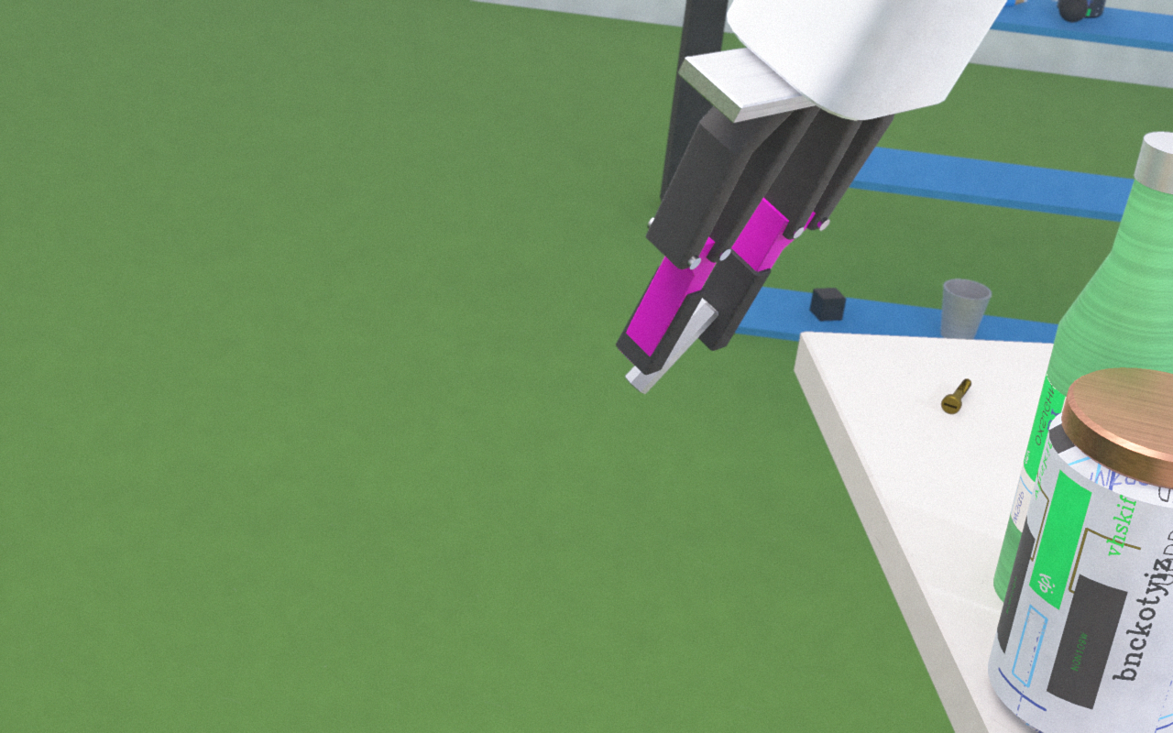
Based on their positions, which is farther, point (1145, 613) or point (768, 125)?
point (1145, 613)

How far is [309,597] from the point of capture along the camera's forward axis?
6.411ft

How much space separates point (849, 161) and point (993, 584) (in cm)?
34.7

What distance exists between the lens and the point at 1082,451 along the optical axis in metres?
0.697

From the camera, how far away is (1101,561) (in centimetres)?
69.9

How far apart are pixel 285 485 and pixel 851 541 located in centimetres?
70.3

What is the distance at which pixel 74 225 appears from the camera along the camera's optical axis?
276.2 centimetres

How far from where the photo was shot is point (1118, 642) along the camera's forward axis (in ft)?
2.328

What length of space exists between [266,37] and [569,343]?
4.775ft

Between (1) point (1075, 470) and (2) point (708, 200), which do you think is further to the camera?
(1) point (1075, 470)

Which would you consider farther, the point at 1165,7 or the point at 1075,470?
the point at 1165,7

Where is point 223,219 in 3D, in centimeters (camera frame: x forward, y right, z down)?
(284.4, -58.9, -23.8)

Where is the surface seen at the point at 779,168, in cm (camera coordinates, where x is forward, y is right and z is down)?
(52.6, 5.8, -6.0)

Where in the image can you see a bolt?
(955, 399)

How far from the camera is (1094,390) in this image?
2.353 ft

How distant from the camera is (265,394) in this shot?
2350 mm

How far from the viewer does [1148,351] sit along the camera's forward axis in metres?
0.756

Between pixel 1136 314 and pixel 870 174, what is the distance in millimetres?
1846
